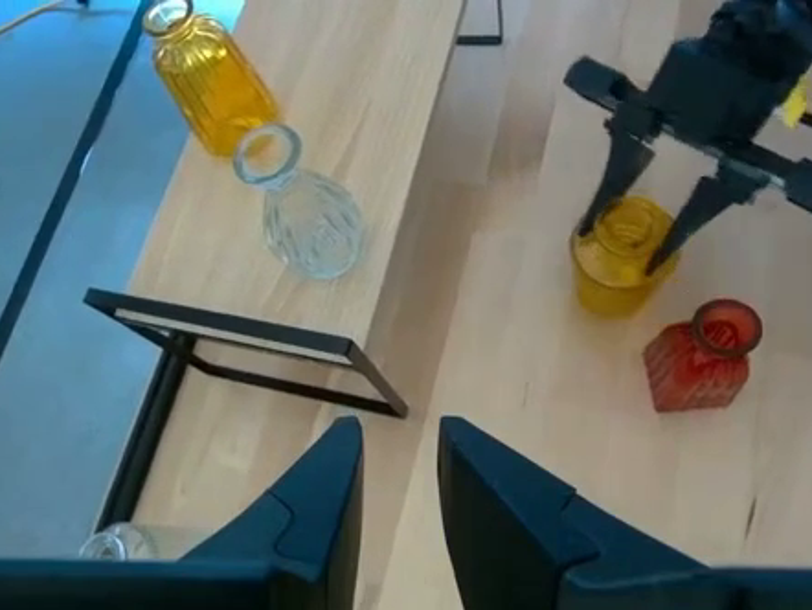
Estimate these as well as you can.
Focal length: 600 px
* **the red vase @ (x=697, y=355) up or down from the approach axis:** down
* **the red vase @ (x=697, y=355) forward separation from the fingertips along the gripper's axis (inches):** 10.1
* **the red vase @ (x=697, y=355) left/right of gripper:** right
